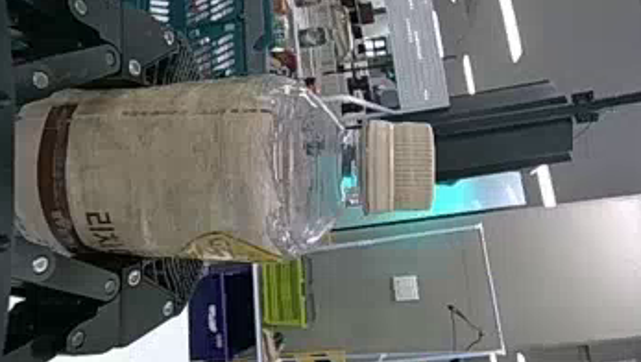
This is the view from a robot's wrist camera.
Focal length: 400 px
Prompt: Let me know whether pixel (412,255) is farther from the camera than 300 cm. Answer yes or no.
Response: no

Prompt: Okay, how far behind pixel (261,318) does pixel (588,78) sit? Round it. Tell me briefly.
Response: Looks like 91 cm.

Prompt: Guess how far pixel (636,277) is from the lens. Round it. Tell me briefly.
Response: 188 cm, roughly.

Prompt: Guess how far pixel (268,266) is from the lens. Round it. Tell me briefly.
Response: 200 cm, roughly.

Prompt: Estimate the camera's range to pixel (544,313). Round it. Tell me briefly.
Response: About 196 cm from the camera.

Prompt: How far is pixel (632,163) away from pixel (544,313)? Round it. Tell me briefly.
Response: 123 cm

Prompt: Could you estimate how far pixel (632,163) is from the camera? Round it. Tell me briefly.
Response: I'd say 239 cm.

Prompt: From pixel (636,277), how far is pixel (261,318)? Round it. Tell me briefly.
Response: It's about 185 cm.

